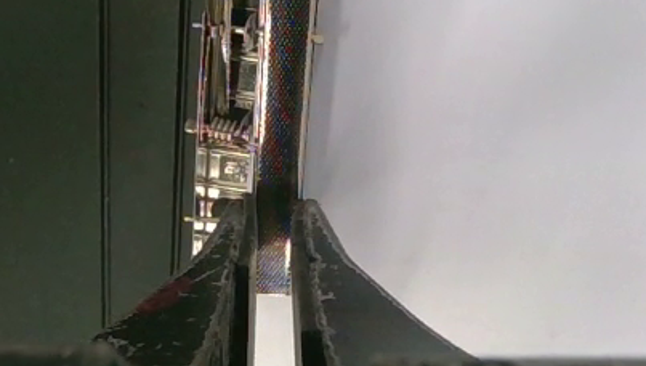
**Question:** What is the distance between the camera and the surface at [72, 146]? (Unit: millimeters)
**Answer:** 177 mm.

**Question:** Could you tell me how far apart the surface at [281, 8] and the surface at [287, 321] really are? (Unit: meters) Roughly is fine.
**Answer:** 0.09 m.

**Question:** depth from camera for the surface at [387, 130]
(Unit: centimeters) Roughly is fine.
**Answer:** 17 cm.

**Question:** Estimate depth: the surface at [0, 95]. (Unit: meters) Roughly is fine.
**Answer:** 0.17 m.

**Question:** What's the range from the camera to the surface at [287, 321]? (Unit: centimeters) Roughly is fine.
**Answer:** 19 cm.

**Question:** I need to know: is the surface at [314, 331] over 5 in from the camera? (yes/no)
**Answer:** No.

